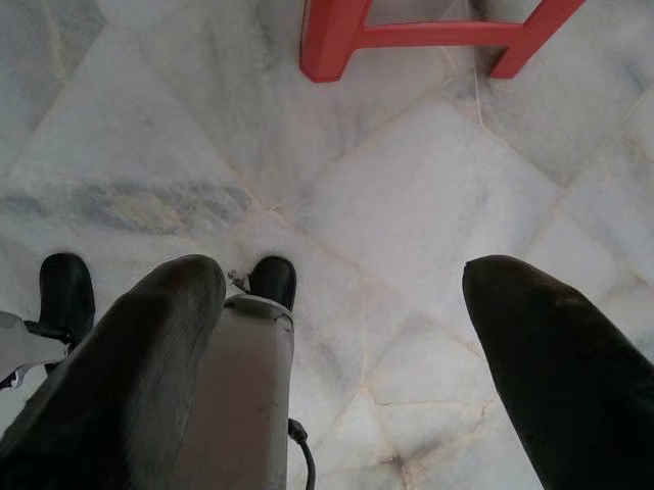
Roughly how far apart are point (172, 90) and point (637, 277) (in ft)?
2.620

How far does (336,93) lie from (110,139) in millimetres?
346

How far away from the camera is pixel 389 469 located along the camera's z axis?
2.188ft

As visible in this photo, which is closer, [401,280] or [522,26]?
[522,26]

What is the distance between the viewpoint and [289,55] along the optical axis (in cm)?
61.5

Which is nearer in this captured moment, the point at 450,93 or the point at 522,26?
the point at 522,26

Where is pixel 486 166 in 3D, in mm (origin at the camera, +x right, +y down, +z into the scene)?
(253, -120, 643)

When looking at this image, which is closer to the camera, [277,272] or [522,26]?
[522,26]

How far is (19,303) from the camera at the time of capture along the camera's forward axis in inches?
24.45

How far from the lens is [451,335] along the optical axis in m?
0.655

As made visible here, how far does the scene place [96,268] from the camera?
0.622m

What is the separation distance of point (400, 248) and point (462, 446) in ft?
1.128

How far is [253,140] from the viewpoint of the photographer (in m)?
0.619

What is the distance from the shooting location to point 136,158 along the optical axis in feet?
2.013

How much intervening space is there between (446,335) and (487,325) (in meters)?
0.600

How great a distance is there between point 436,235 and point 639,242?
0.341 meters

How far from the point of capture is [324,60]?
54.3 centimetres

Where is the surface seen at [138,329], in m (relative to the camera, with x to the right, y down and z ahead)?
(-0.030, 0.014, 0.066)

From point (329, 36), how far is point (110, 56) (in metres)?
0.345

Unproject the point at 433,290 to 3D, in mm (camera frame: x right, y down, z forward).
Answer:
(170, 75, 649)

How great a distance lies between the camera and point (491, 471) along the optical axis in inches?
26.66
